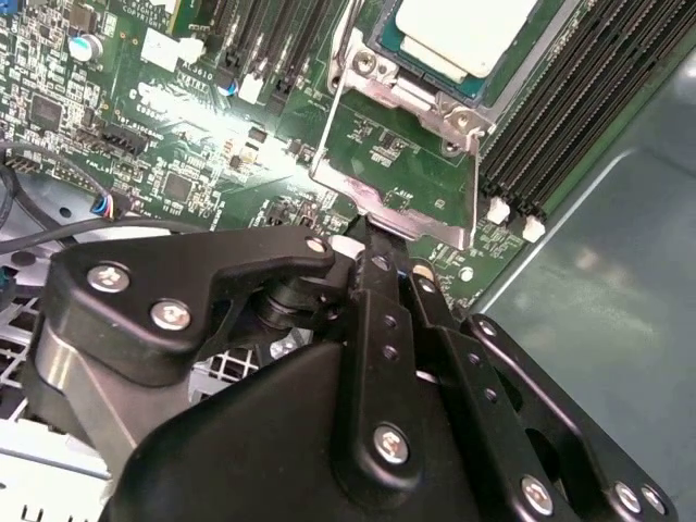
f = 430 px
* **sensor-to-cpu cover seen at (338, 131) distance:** 184 mm
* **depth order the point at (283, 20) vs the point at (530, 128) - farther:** the point at (530, 128)
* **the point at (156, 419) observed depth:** 64 mm
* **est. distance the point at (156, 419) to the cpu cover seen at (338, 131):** 146 mm
